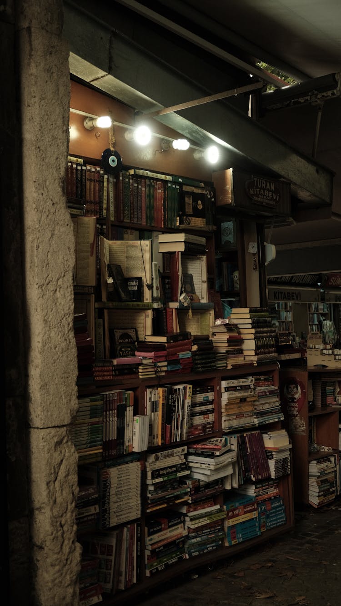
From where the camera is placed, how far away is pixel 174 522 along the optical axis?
3.80 metres

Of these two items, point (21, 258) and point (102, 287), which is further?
point (102, 287)

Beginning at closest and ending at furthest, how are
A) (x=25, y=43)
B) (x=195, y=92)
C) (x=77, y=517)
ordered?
1. (x=25, y=43)
2. (x=77, y=517)
3. (x=195, y=92)

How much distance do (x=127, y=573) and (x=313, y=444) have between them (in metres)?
2.90

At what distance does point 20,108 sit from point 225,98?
10.5 feet

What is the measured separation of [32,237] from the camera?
2.46 m

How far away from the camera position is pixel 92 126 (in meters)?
4.23

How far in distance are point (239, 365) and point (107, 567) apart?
1826 mm

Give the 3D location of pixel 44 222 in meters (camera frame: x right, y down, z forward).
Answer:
(-0.56, -0.36, 2.48)

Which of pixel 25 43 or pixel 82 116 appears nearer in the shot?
pixel 25 43

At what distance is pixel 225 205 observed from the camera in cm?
521

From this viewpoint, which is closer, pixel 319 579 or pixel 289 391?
pixel 319 579

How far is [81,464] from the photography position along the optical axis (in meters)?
3.28

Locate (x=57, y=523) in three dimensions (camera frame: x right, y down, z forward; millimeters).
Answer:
(-502, 976, 2467)

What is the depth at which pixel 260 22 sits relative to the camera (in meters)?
4.78

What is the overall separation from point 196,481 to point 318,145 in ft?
17.3

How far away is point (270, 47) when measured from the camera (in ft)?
17.4

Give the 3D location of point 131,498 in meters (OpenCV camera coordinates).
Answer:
(-0.25, 1.23, 3.49)

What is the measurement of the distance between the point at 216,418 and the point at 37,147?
8.39ft

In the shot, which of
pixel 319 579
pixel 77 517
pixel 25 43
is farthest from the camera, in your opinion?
pixel 319 579

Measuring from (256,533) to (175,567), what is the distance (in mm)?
904

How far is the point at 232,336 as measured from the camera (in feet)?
14.9

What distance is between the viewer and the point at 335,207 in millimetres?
9195
